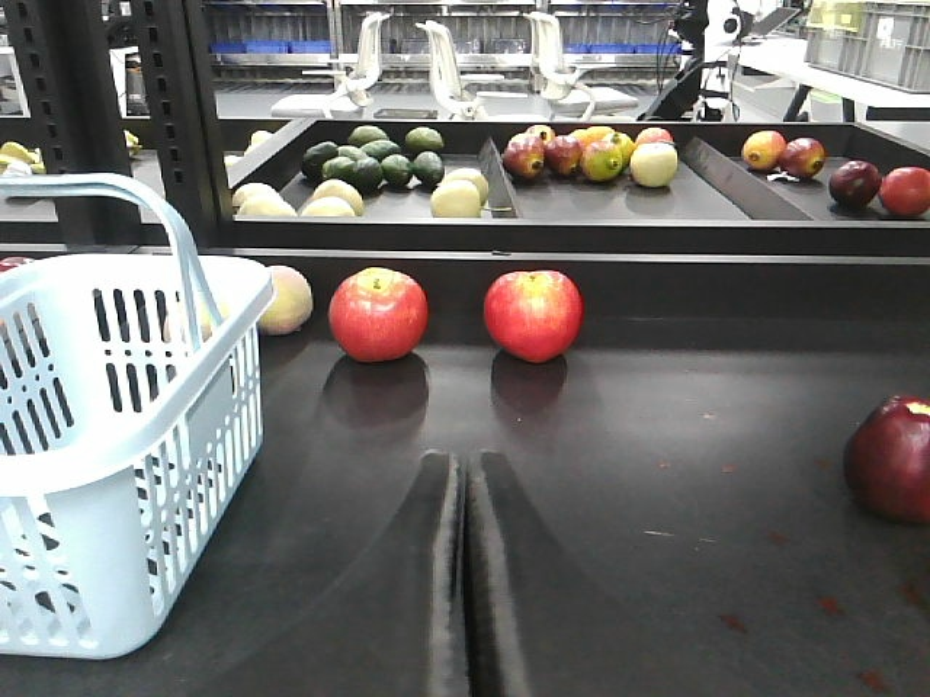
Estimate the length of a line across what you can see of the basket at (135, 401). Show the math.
Physical size ≈ 25.4 cm
Endpoints: (135, 182), (135, 646)
Size in the image = 646 - 182 = 464 px
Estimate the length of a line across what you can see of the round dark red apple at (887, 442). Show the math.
Physical size ≈ 8.1 cm
Endpoints: (887, 400), (887, 517)
Size in the image = 517 - 400 = 117 px
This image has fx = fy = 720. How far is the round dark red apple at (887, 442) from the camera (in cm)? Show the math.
Depth = focal length · physical size / size in the image = 720 · 8.1 / 117 = 49.8 cm
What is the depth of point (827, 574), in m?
0.467
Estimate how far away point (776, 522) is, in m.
0.512
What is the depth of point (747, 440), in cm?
60.6
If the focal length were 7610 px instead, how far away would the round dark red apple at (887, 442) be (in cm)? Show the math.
Depth = focal length · physical size / size in the image = 7610 · 8.1 / 117 = 526.8 cm
